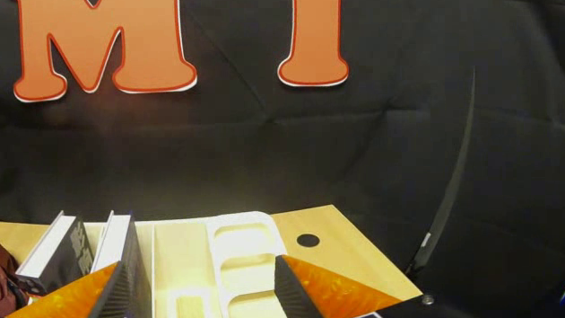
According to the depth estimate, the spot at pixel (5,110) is 0.370m from the camera.
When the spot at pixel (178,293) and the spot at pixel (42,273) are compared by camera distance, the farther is the spot at pixel (178,293).
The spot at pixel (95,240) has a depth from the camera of 0.362m.
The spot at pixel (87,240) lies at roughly 0.345m from the camera.
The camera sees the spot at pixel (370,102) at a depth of 0.655m.
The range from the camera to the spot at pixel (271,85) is 0.547m.
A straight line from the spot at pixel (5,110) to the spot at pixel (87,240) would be 0.368m long.
